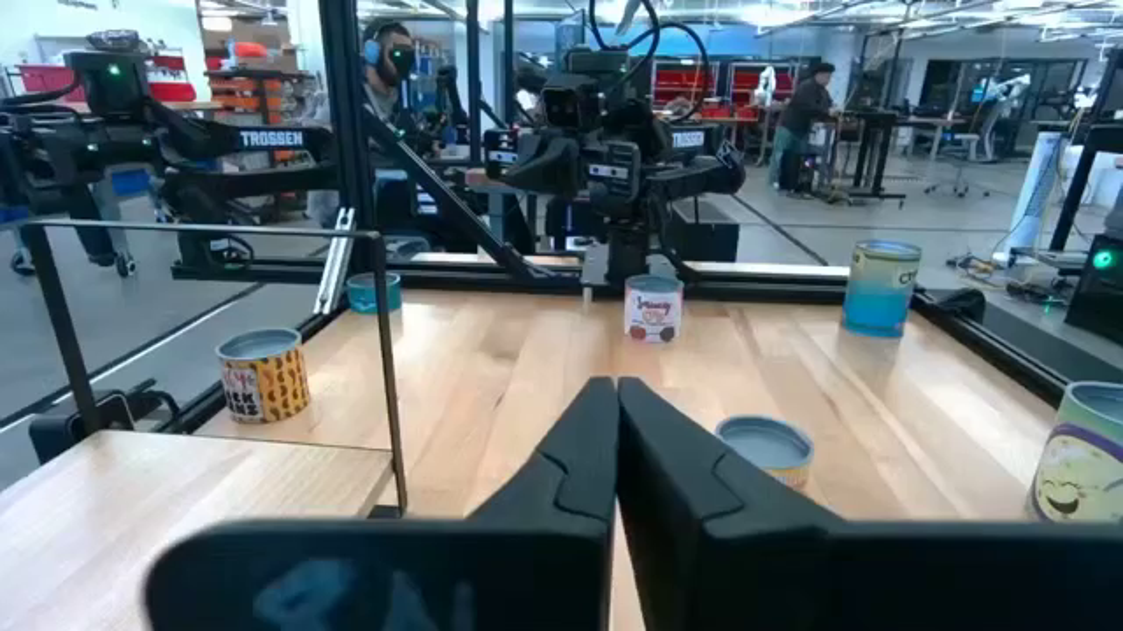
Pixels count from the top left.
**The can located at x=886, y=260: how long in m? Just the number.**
0.105

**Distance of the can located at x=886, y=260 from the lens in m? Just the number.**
0.611

